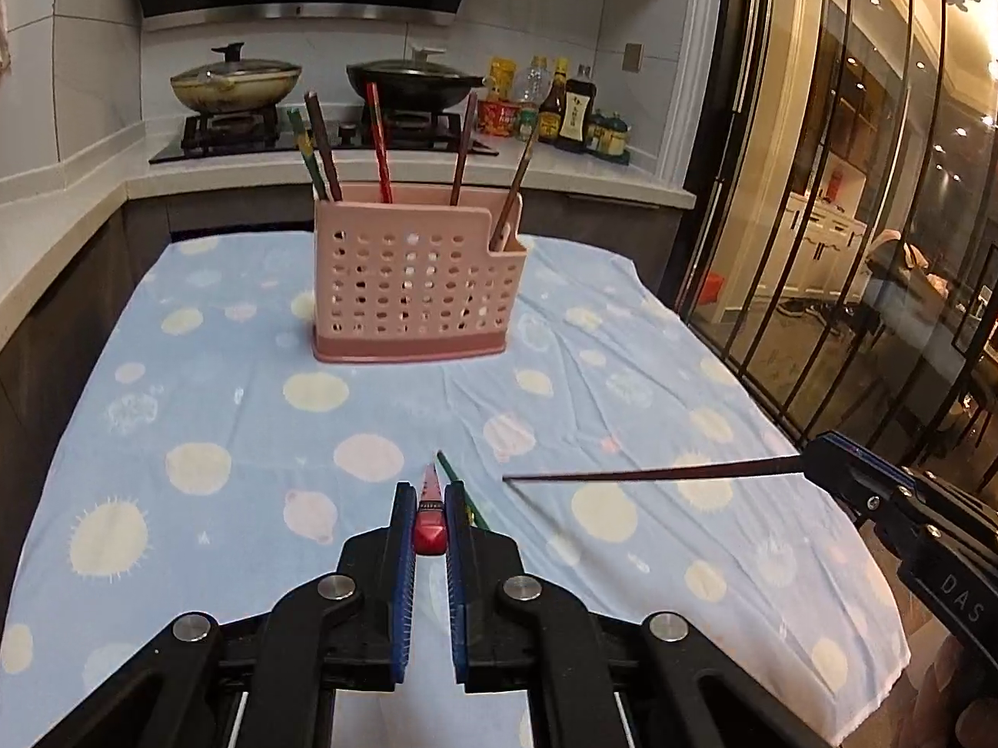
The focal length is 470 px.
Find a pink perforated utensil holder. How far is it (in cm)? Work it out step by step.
Position in the image: (409, 284)
Opposite edges: (419, 360), (420, 184)
Size in the image = √((420 − 419)² + (360 − 184)²) = 176 px
Actual size ≈ 15.8 cm
Depth = focal length × actual size ÷ size in the image = 470 × 15.8 ÷ 176 = 42.2 cm
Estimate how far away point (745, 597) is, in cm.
25.1
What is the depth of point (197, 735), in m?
0.047
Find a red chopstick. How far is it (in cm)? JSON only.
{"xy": [374, 104], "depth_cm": 35.7}
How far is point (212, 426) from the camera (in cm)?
33.1
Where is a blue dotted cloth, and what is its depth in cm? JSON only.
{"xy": [217, 468], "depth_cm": 30.0}
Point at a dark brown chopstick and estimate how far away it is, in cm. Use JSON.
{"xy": [311, 97], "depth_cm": 25.4}
